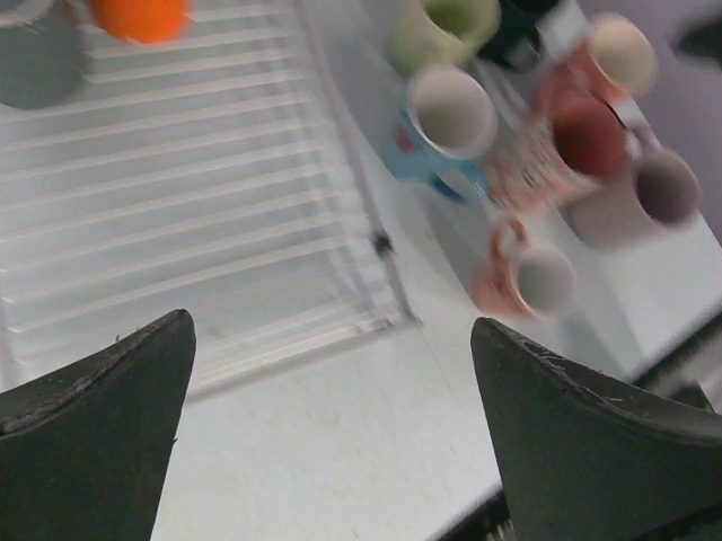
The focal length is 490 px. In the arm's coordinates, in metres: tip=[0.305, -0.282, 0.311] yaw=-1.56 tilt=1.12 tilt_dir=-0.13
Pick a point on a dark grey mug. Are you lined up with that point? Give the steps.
Dark grey mug: pixel (11, 38)
Spot straight below the gripper: (242, 364)
Error right in the image ≈ -0.168 m
Error up in the image ≈ 0.205 m
Image right, in the arm's axes = (cos(yaw), sin(yaw)) = (cos(-1.56), sin(-1.56)) = (0.011, -1.000)
Image up, in the arm's axes = (-sin(yaw), cos(yaw)) = (1.000, 0.011)
Move = error right · image right + error up · image up = -0.168 · (0.011, -1.000) + 0.205 · (1.000, 0.011) = (0.203, 0.170) m
Goal = tip + move = (0.305, -0.282) + (0.203, 0.170) = (0.508, -0.112) m
Distance to move = √(0.203² + 0.170²) = 0.265 m
Lined up (within 0.02 m)? 0.265 ≥ 0.02, so no
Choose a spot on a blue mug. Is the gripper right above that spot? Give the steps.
Blue mug: pixel (457, 113)
Spot straight below the gripper: (242, 364)
Error right in the image ≈ 0.188 m
Error up in the image ≈ 0.234 m
Image right, in the arm's axes = (cos(yaw), sin(yaw)) = (cos(-1.56), sin(-1.56)) = (0.011, -1.000)
Image up, in the arm's axes = (-sin(yaw), cos(yaw)) = (1.000, 0.011)
Move = error right · image right + error up · image up = 0.188 · (0.011, -1.000) + 0.234 · (1.000, 0.011) = (0.236, -0.185) m
Goal = tip + move = (0.305, -0.282) + (0.236, -0.185) = (0.541, -0.467) m
Distance to move = √(0.236² + (-0.185)²) = 0.300 m
Lined up (within 0.02 m)? 0.300 ≥ 0.02, so no
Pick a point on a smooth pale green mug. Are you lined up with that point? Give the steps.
Smooth pale green mug: pixel (423, 40)
Spot straight below the gripper: (242, 364)
Error right in the image ≈ 0.157 m
Error up in the image ≈ 0.310 m
Image right, in the arm's axes = (cos(yaw), sin(yaw)) = (cos(-1.56), sin(-1.56)) = (0.011, -1.000)
Image up, in the arm's axes = (-sin(yaw), cos(yaw)) = (1.000, 0.011)
Move = error right · image right + error up · image up = 0.157 · (0.011, -1.000) + 0.310 · (1.000, 0.011) = (0.312, -0.154) m
Goal = tip + move = (0.305, -0.282) + (0.312, -0.154) = (0.617, -0.436) m
Distance to move = √(0.312² + (-0.154)²) = 0.348 m
Lined up (within 0.02 m)? 0.348 ≥ 0.02, so no
